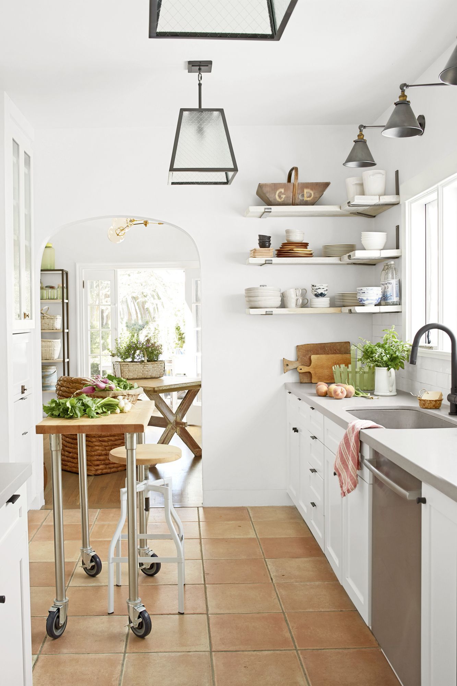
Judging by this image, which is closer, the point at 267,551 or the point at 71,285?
the point at 267,551

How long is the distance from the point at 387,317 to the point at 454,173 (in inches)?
49.6

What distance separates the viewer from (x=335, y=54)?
3.03 meters

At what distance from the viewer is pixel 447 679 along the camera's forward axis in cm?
159

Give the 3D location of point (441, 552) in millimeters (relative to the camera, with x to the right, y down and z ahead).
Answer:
(610, 600, 1647)

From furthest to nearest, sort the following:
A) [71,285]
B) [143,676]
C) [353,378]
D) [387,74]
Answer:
1. [71,285]
2. [353,378]
3. [387,74]
4. [143,676]

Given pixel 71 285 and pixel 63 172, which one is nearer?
pixel 63 172

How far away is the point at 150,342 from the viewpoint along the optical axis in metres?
5.84

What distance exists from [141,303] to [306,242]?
473 cm

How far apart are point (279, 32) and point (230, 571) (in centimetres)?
264

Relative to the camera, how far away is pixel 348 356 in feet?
14.1

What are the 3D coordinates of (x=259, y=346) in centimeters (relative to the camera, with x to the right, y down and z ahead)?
(23, 2, 430)

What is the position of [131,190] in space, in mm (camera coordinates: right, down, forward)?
(-711, -1113, 4195)

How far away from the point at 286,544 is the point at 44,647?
158 cm

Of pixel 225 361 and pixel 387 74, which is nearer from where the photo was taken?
pixel 387 74

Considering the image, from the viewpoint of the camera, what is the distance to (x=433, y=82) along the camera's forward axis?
3145 mm

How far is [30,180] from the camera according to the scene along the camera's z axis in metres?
4.11

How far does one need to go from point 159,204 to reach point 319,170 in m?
1.22

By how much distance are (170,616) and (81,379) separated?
259 cm

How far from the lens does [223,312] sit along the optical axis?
4.28 metres

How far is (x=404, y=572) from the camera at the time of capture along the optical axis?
195 cm

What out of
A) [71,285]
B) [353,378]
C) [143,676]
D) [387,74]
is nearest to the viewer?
[143,676]

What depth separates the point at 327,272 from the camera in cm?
433
